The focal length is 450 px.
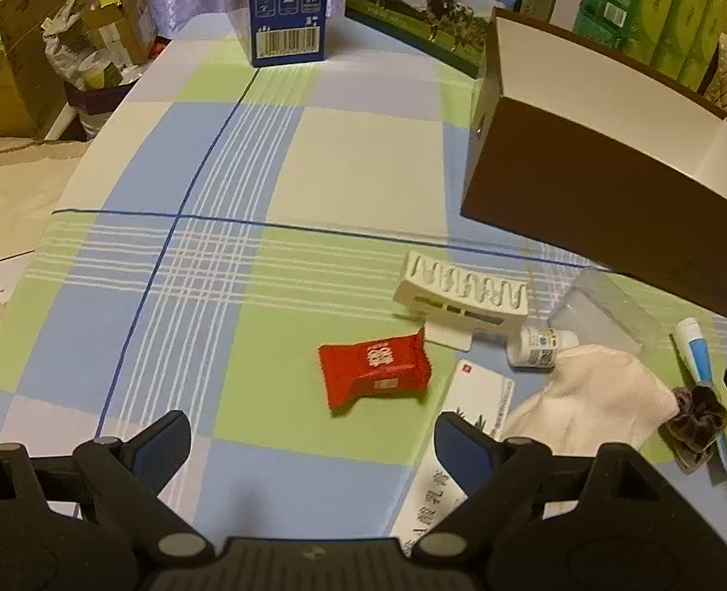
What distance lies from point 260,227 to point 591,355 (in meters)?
0.249

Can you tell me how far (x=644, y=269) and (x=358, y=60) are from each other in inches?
16.07

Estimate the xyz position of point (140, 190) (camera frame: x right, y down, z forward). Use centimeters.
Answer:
(-19.1, -9.3, 34.4)

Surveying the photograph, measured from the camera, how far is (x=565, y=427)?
21.8cm

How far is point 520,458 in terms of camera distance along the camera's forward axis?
90mm

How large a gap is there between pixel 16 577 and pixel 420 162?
0.412 meters

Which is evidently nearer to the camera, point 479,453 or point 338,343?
point 479,453

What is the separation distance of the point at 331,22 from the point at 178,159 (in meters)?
0.377

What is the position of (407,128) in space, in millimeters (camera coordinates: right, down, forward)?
(47, -170, 432)

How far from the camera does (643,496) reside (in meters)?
0.072

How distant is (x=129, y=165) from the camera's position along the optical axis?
0.361 m

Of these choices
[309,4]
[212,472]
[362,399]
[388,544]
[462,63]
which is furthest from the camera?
[462,63]

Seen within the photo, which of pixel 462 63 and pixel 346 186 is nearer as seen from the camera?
pixel 346 186

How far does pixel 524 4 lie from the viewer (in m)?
0.422

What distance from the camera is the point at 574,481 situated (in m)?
0.087

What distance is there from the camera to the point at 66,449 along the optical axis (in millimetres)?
215

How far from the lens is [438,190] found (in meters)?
0.383
